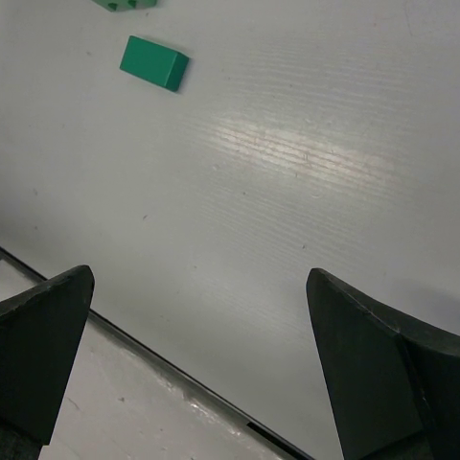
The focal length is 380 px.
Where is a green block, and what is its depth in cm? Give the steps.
Position in the image: (153, 62)
Endpoints: (147, 80), (160, 45)
Span in pixels = sqrt((160 - 147)^2 + (80 - 45)^2) = 37 px
Actual span: about 2.9 cm
Distance = focal length * actual span / span in pixels = 380 * 2.9 / 37 = 29.8 cm
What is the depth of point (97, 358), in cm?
36.2
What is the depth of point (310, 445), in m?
0.259
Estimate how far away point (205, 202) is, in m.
0.301
